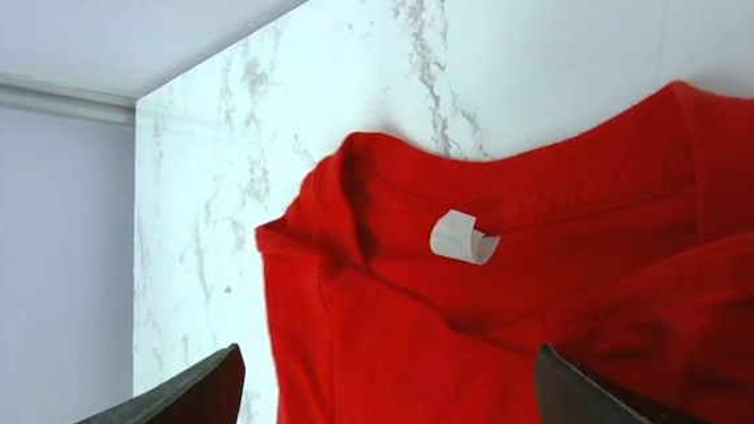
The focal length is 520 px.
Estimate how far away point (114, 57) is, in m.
0.435
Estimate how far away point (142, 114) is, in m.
0.551
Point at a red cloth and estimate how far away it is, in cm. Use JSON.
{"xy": [657, 254], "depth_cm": 13.4}
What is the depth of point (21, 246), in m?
0.573
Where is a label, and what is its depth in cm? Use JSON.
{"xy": [454, 239], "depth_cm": 18.5}
